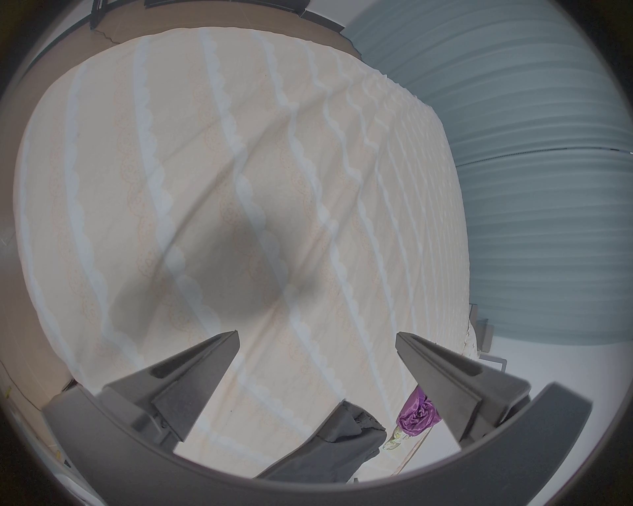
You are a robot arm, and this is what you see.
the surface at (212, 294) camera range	0.124 m.
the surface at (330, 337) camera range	0.199 m.
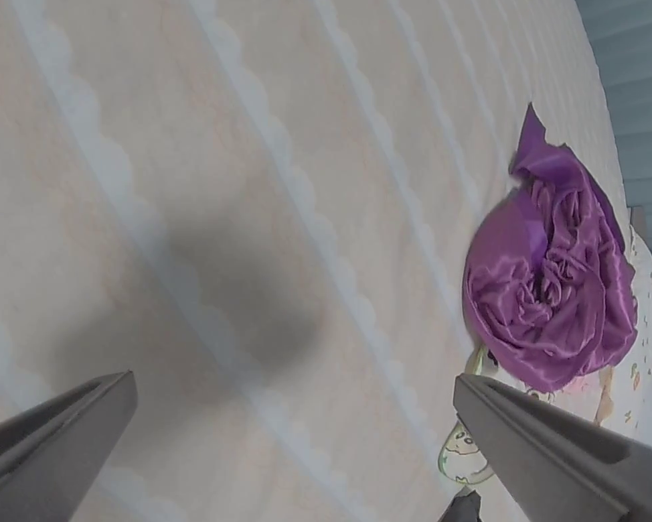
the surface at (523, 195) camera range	0.315 m.
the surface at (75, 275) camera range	0.115 m.
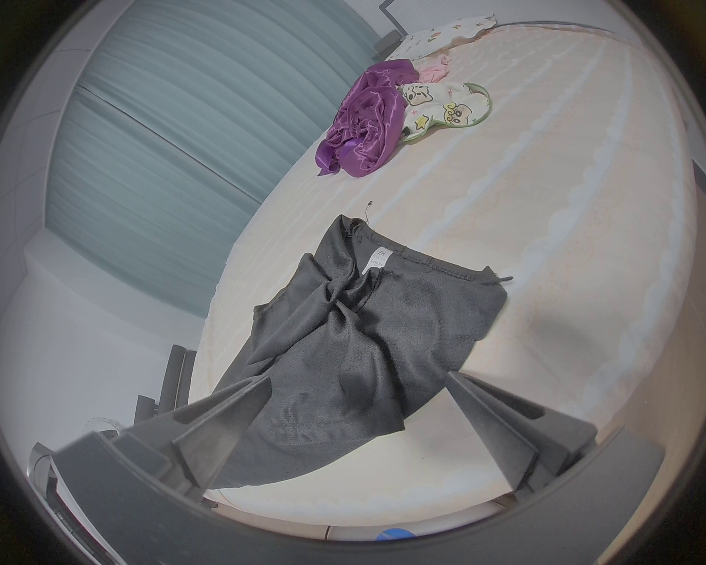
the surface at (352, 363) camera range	0.115 m.
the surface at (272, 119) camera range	1.068 m.
